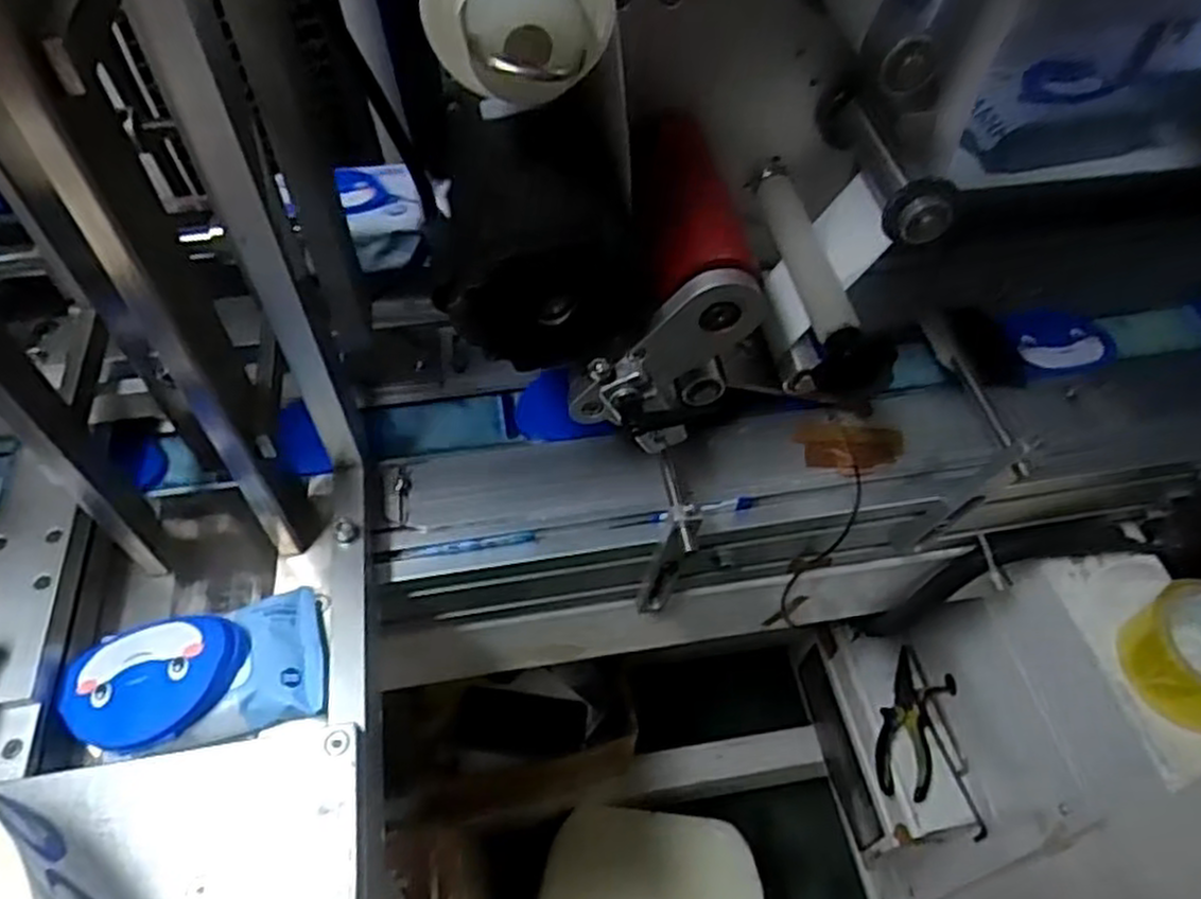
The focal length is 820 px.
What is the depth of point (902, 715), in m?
0.847
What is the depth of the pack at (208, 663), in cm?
47.5
